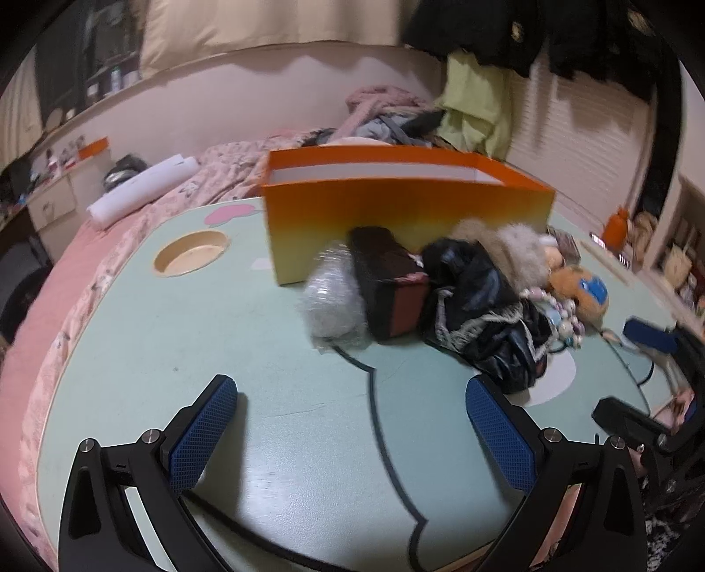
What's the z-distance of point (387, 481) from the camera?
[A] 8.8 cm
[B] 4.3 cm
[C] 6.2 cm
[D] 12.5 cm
A
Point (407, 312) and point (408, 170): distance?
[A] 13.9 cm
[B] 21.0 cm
B
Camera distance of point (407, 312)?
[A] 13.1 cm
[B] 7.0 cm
A
